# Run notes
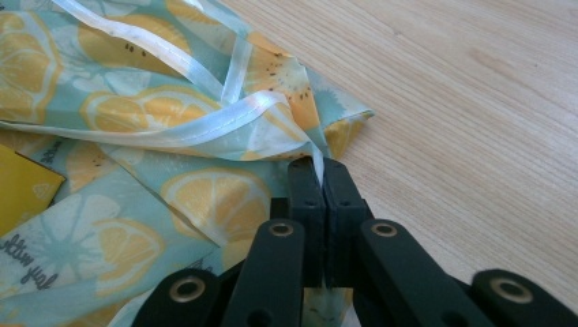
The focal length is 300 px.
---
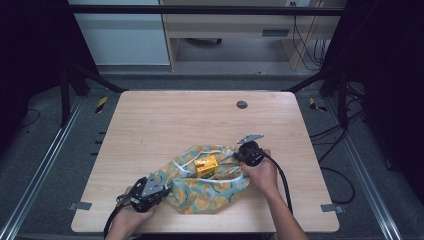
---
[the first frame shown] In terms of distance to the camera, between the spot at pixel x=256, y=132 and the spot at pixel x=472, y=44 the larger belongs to the spot at pixel x=472, y=44.
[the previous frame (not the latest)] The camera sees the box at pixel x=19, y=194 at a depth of 8.6 cm.
